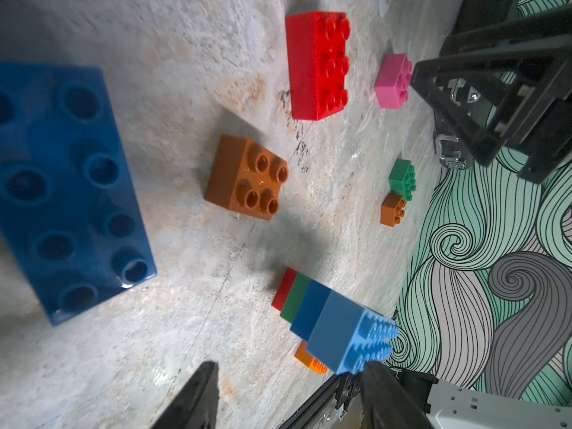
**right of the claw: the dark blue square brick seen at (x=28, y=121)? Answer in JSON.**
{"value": false}

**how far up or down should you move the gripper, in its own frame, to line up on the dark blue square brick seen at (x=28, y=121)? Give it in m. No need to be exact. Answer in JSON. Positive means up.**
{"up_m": 0.08}

